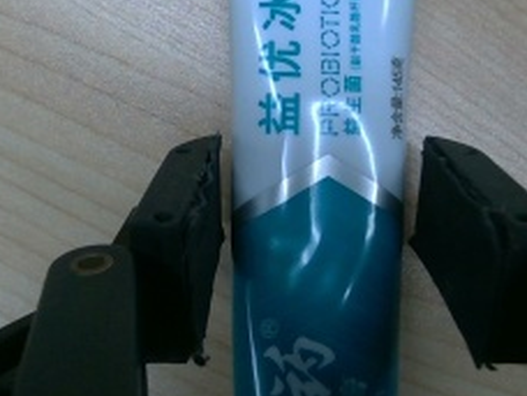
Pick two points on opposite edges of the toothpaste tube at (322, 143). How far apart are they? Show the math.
Physical size ≈ 2.9 cm
Endpoints: (234, 143), (403, 143)
Apparent size = 403 − 234 = 169 px
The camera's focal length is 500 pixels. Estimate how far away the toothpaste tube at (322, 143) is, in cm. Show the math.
Depth = focal length × physical size / apparent size = 500 × 2.9 / 169 = 8.6 cm
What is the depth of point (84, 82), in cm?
11.4
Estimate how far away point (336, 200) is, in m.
0.08
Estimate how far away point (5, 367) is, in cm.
6.2
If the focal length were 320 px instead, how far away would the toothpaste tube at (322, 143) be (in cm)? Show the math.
Depth = focal length × physical size / apparent size = 320 × 2.9 / 169 = 5.5 cm
